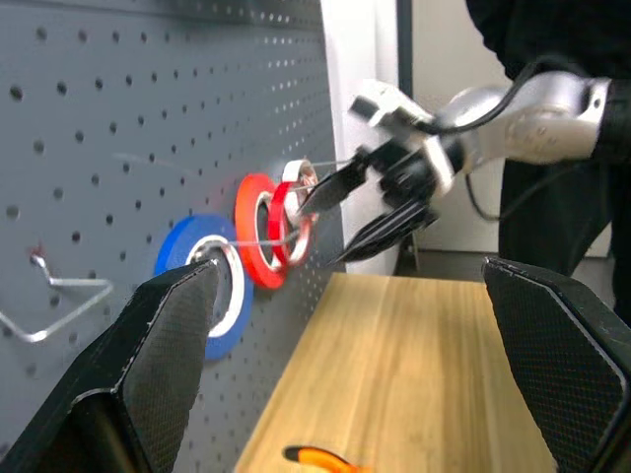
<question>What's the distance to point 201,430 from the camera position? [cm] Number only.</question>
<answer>31.5</answer>
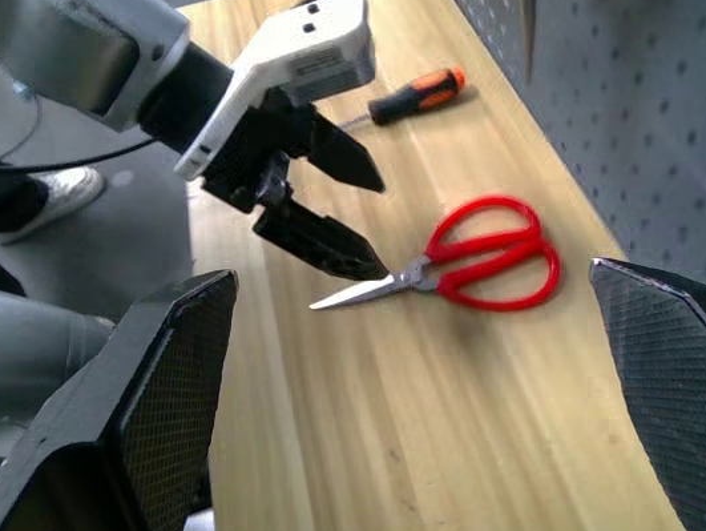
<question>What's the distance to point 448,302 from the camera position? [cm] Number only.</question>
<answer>34.3</answer>
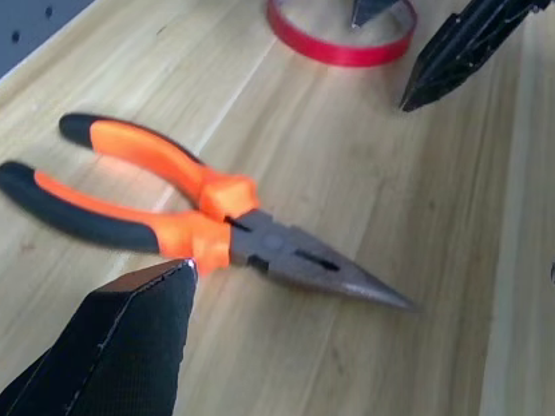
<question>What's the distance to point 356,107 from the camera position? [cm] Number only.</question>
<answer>26.3</answer>
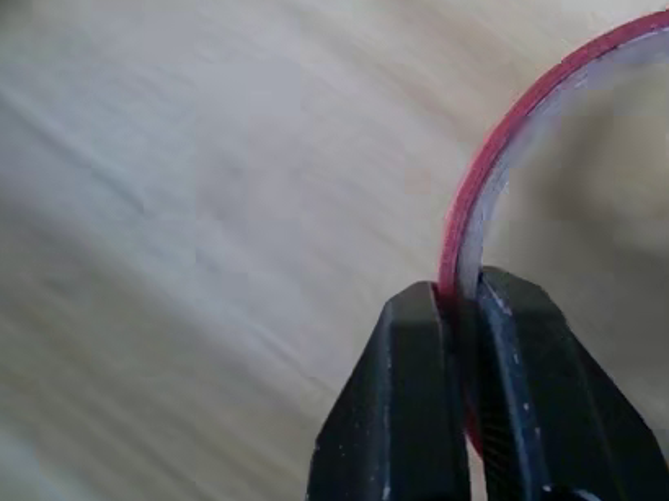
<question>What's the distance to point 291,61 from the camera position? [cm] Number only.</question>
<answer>12.5</answer>
